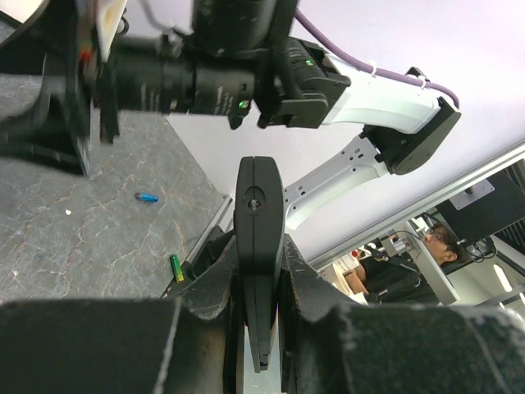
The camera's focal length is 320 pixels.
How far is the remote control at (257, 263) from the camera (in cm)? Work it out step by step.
True size ≈ 1.2 cm
Edges: (238, 263), (280, 263)
Size in pixels = 280 − 238 = 42 px
Depth = focal length × true size ÷ size in pixels = 320 × 1.2 ÷ 42 = 9.1 cm
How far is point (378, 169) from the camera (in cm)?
47.2
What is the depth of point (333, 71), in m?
0.294
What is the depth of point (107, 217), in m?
0.409
